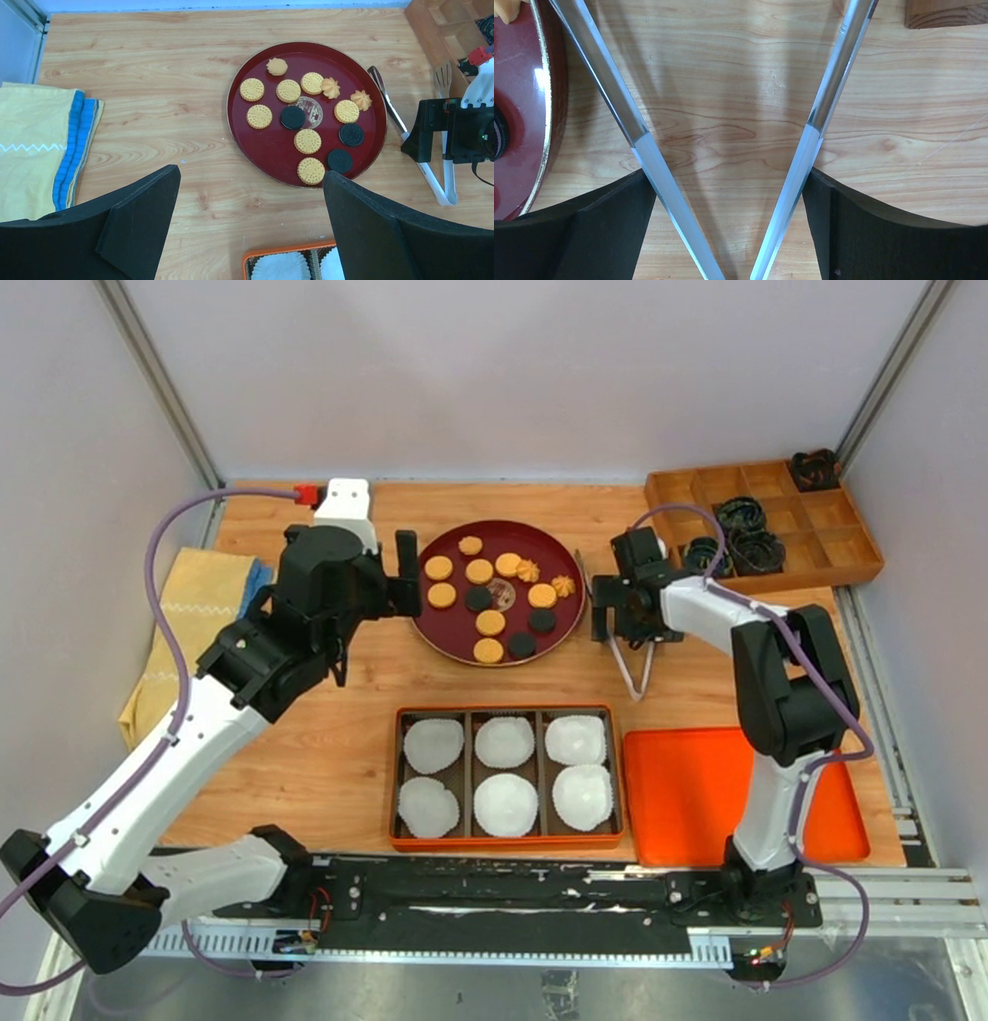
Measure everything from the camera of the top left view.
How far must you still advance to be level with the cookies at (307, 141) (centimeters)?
21.6 cm
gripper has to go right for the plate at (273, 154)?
yes
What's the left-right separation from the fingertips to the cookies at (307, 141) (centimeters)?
right 9.9 cm
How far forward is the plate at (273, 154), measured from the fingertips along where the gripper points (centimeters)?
19.6 cm
